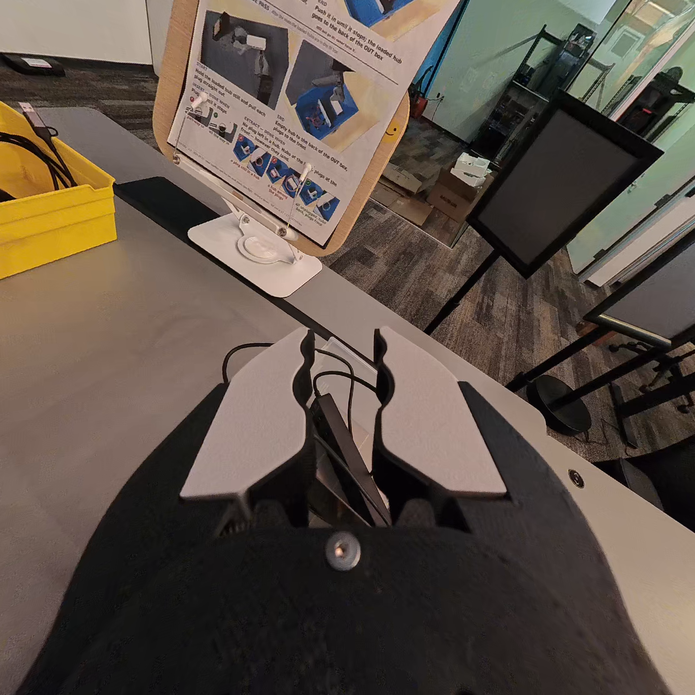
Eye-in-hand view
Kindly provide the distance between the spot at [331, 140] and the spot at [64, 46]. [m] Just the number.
3.300
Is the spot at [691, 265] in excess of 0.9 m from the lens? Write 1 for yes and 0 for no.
0
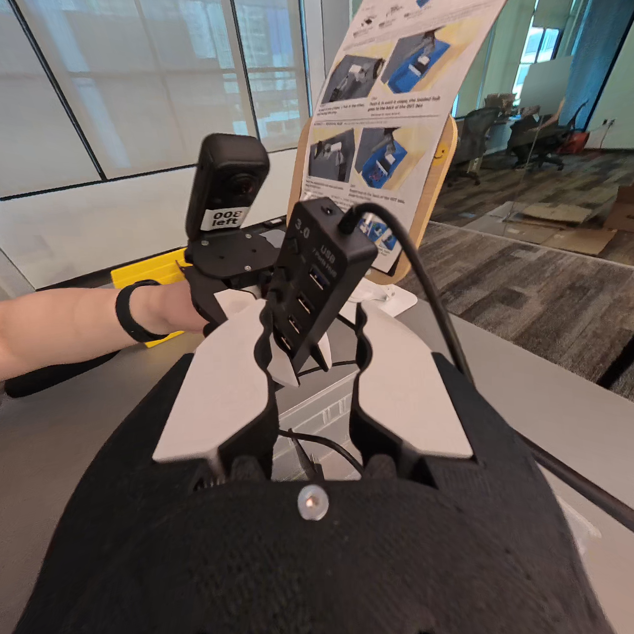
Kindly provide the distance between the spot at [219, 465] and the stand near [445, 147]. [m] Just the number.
0.398
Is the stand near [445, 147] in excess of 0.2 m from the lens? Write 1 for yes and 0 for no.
1
